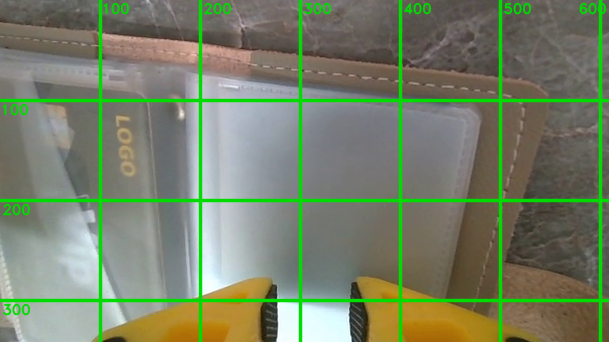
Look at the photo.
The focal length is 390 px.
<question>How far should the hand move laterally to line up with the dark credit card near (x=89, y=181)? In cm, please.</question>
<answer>left by 5.8</answer>
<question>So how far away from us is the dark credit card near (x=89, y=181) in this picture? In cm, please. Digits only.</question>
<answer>10.1</answer>
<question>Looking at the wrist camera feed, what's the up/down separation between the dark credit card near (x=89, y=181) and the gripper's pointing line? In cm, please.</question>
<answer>up by 2.0</answer>
